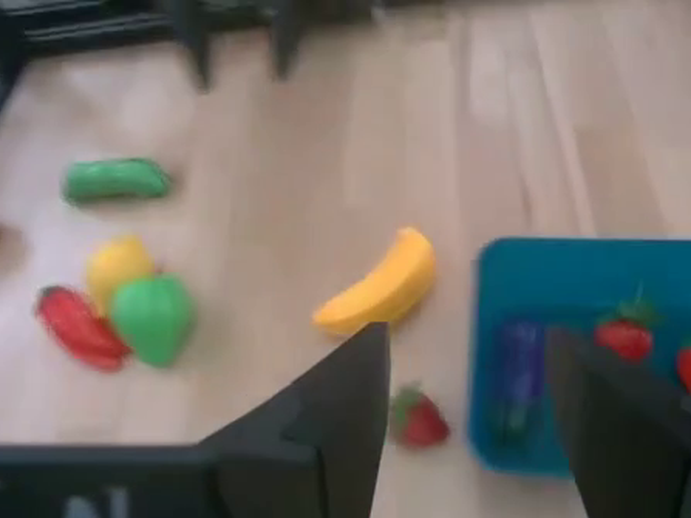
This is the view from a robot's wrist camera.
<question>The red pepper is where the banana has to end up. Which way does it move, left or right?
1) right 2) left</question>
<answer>2)</answer>
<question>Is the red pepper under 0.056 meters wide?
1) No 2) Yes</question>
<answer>2)</answer>
